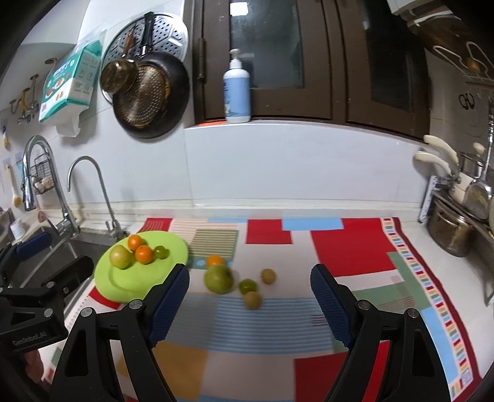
What gripper opening do I need for the large green apple @ column 218, row 279? Roughly is fine. 5 centimetres
Estimate the distance between the camera and the pale green apple @ column 120, row 256. Roughly is fine. 31 centimetres
What distance is the small green fruit from the camera at? Roughly is fine. 36 centimetres
Looking at this photo, what's the depth of the large green apple @ column 218, row 279? Roughly is fine. 28 centimetres
